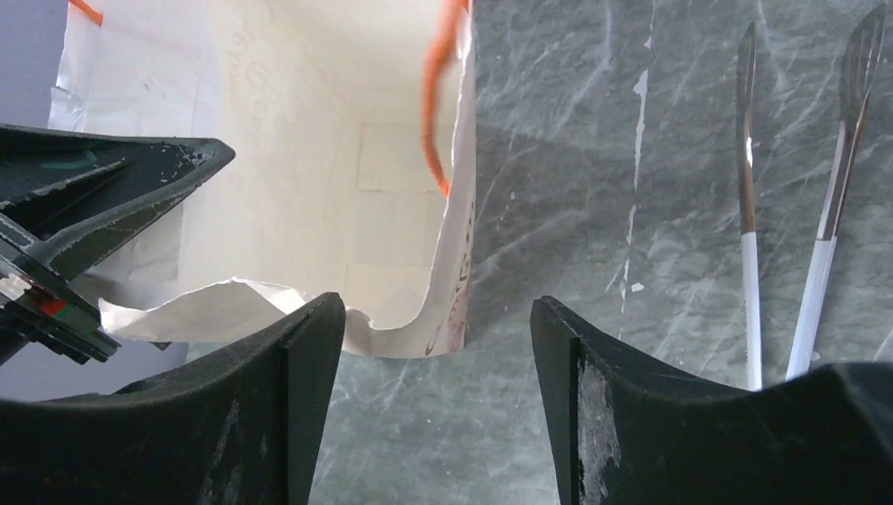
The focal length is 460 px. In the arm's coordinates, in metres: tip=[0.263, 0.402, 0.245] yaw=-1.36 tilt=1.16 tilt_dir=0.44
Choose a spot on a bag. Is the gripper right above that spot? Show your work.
Bag: pixel (320, 218)
Spot straight below the gripper: (591, 337)
Error right in the picture ≈ -0.171 m
Error up in the picture ≈ 0.089 m
Picture right, in the arm's axes = (cos(yaw), sin(yaw)) = (cos(-1.36), sin(-1.36)) = (0.209, -0.978)
Picture up, in the arm's axes = (-sin(yaw), cos(yaw)) = (0.978, 0.209)
Move = error right × picture right + error up × picture up = -0.171 × (0.209, -0.978) + 0.089 × (0.978, 0.209) = (0.051, 0.186) m
Goal = tip + move = (0.263, 0.402) + (0.051, 0.186) = (0.314, 0.588) m
Distance to move = √(0.051² + 0.186²) = 0.193 m
Lined up (within 0.02 m)? 0.193 ≥ 0.02, so no
